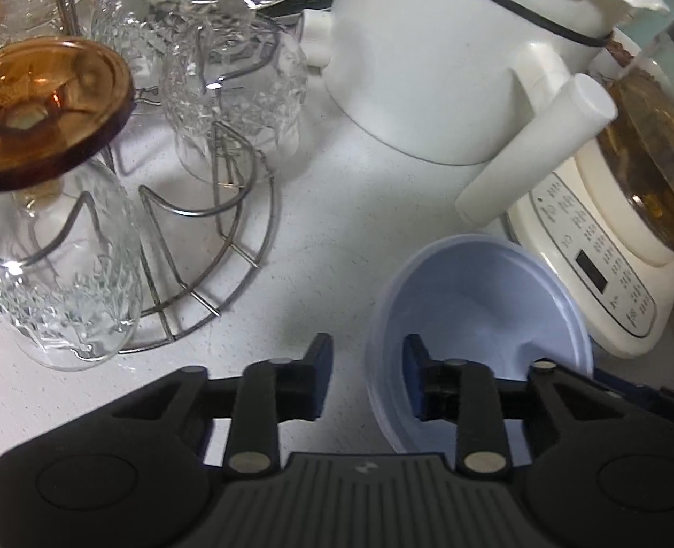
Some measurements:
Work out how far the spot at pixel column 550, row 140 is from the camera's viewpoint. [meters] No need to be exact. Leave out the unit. 0.15
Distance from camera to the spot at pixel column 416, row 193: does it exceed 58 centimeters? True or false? False
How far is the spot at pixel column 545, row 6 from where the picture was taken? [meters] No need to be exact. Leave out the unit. 0.13
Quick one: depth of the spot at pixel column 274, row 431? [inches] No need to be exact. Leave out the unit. 3
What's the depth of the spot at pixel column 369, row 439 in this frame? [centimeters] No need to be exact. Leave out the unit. 19
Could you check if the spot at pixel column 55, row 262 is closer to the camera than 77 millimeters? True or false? False
